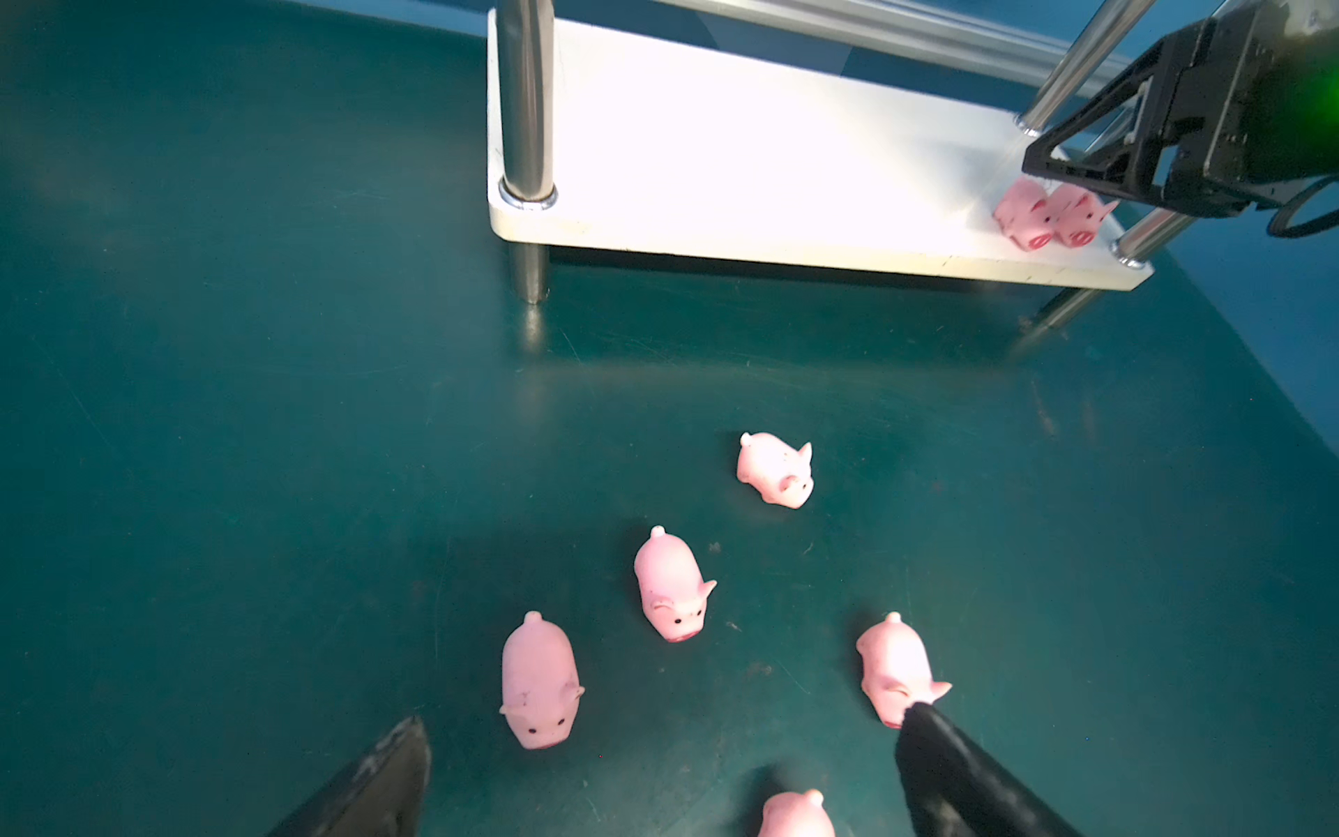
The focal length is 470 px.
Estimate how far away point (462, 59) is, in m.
0.392
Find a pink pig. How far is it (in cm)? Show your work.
Position in the image: (541, 690)
Endpoints: (502, 678), (578, 682)
Apparent span = sqrt((578 - 502)^2 + (682 - 678)^2) = 76 px
Actual span ≈ 3.0 cm
Distance = focal length * actual span / apparent span = 470 * 3.0 / 76 = 18.6 cm
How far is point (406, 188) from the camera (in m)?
0.318
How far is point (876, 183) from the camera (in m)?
0.328
